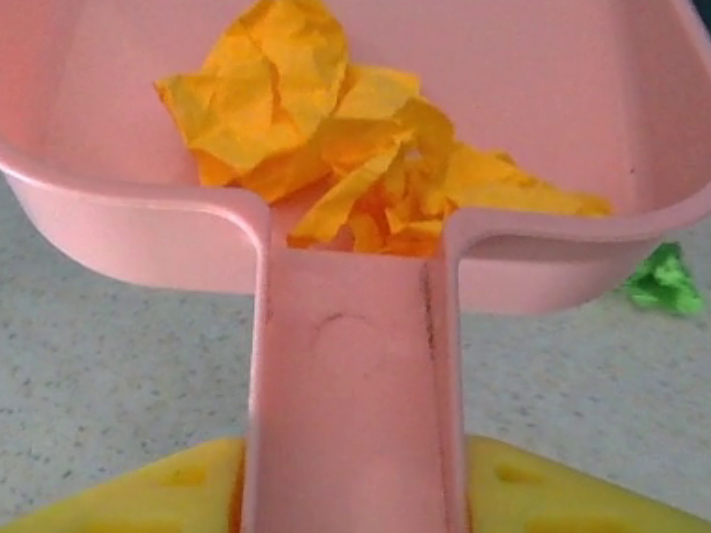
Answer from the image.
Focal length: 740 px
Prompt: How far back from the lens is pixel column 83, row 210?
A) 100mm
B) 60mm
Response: A)

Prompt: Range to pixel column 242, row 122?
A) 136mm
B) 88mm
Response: A)

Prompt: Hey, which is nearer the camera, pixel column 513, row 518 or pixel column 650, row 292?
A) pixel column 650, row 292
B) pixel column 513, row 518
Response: B)

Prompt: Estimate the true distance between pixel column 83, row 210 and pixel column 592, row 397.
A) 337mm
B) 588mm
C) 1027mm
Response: A)

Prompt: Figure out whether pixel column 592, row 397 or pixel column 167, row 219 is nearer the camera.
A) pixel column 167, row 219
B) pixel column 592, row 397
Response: A)

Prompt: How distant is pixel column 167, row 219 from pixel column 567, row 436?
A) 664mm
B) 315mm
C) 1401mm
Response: B)

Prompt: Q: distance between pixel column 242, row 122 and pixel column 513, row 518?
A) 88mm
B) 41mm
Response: A)

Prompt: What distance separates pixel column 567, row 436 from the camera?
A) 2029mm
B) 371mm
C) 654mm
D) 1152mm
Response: B)

